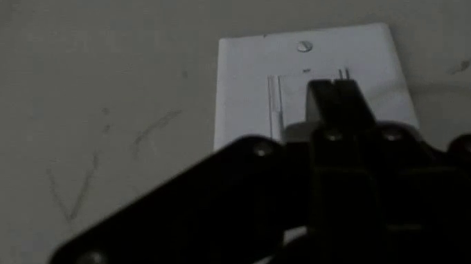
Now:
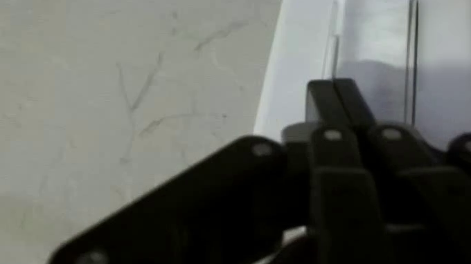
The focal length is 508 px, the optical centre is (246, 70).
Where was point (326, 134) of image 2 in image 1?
on the gripper
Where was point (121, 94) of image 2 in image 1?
[55, 203]
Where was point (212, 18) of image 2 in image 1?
[147, 109]
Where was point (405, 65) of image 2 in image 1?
hidden
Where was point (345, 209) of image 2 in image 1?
on the gripper
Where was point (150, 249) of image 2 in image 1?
on the gripper
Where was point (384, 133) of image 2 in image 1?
on the gripper
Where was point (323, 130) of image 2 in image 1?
on the gripper
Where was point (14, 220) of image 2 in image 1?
out of view
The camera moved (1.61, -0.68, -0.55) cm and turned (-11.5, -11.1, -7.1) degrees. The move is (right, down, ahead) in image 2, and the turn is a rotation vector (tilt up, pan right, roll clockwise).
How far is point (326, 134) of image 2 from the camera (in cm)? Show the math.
Match in image 1: it moves with the camera, so can't triangulate
Estimated depth ~ 13.1 cm
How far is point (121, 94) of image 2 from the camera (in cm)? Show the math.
Match in image 1: (55, 203)
Lens distortion: small
Corrected for the turn = (55, 203) rotated by (11.5, 11.1, 7.1) degrees = (157, 77)
Disparity in x = 157 - 121 = 36 px
Pixels from centre = 157 - 246 = -89 px
Depth = (focal length * move right - pixels from centre * move ahead) / disparity = (508 * 1.61 - (-89) * (-0.55)) / 36 = (817.88 - 48.95) / 36 = 768.93 / 36 = 21.4 cm
